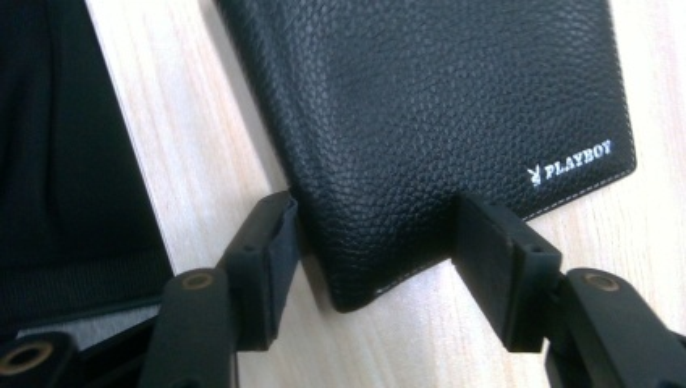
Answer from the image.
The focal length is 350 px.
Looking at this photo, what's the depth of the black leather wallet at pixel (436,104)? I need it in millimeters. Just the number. 109
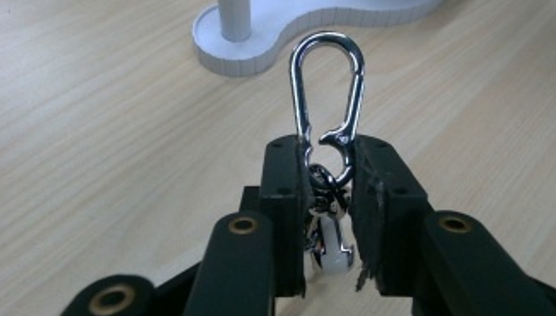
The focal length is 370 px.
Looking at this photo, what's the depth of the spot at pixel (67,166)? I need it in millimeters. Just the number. 210
